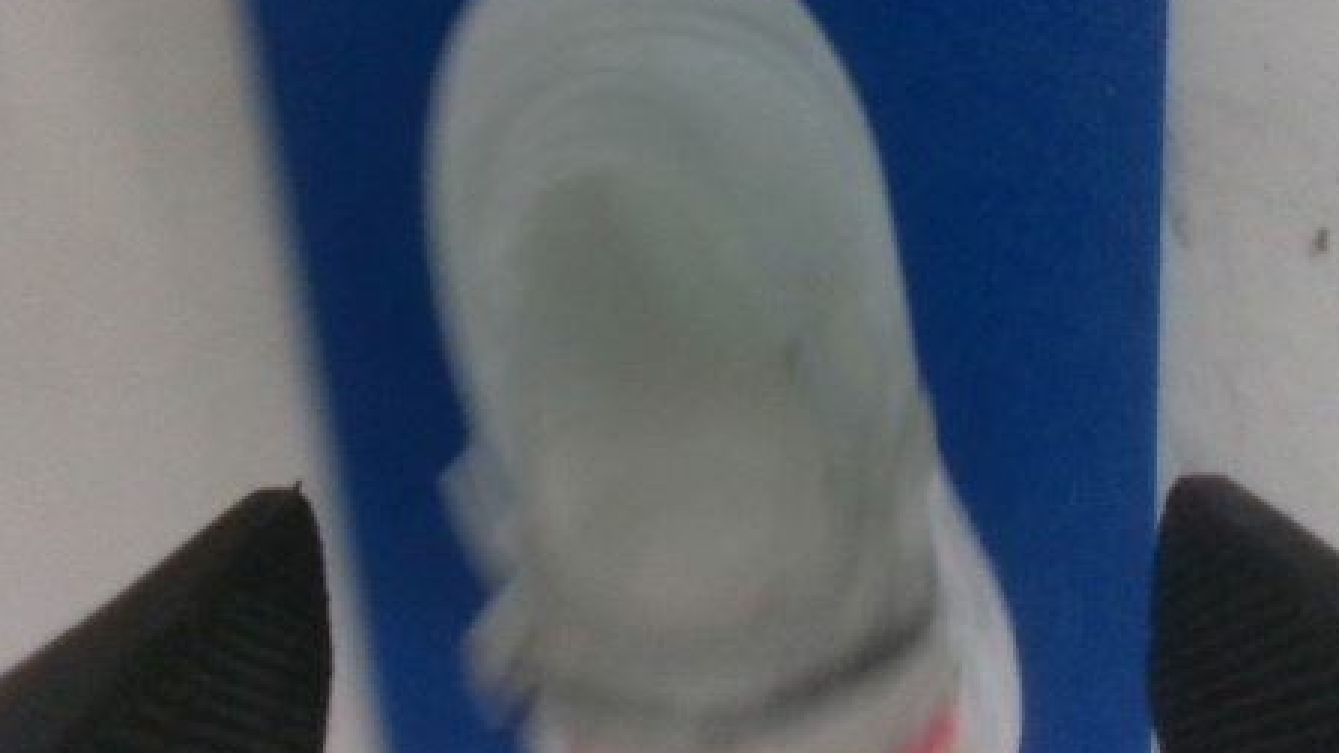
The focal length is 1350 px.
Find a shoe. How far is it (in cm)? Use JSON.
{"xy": [739, 637], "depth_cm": 15.6}
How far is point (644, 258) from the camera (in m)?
0.150
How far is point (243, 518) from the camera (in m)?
0.115
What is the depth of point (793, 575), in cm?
15.6
